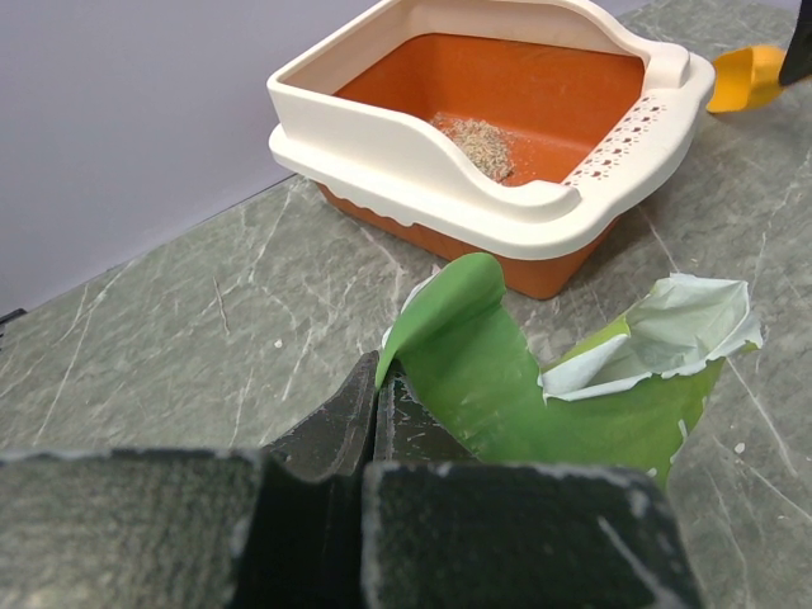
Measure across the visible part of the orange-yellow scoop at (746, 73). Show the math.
Physical span ≈ 6.1 cm
Endpoints: (746, 47), (746, 109)
Span in the image = 109 − 47 = 62 px
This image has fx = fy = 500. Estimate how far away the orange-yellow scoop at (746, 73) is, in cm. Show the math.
Distance = focal length × physical span / span in the image = 500 × 6.1 / 62 = 49.2 cm
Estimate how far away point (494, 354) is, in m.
0.167
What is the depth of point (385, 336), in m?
0.472
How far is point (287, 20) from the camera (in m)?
0.583
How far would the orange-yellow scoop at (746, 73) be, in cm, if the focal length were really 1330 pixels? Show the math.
Distance = focal length × physical span / span in the image = 1330 × 6.1 / 62 = 130.9 cm
